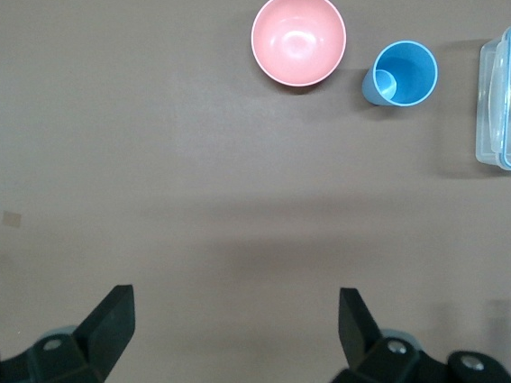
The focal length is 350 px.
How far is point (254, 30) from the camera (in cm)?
50.3
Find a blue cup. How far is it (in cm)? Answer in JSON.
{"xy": [403, 74], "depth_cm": 51.8}
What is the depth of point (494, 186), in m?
0.56
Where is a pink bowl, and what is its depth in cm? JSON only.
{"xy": [299, 33], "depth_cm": 53.3}
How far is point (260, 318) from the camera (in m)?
0.57
